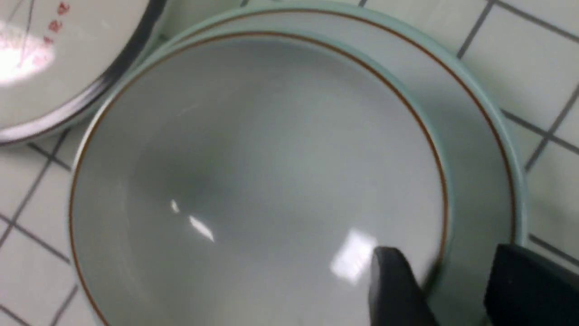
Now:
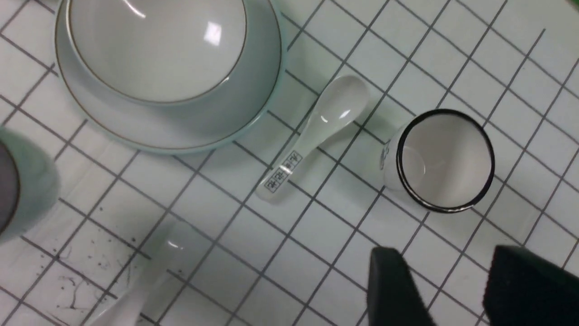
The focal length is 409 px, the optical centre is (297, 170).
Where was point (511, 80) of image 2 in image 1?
out of view
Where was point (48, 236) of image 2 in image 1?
out of view
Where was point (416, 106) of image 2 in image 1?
out of view
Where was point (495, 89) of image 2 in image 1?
out of view
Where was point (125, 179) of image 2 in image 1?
out of view
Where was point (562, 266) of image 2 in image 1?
out of view
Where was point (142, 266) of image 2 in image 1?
out of view
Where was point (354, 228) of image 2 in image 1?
out of view
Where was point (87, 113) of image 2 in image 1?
out of view
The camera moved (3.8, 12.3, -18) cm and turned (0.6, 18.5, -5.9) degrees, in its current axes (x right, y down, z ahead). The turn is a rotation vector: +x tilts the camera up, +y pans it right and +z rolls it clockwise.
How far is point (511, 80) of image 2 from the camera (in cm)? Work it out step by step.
In image 1: out of view, so can't triangulate
Depth by eye ~ 40.6 cm
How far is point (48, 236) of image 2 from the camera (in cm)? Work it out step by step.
In image 1: out of view, so can't triangulate
Depth by eye ~ 32.5 cm
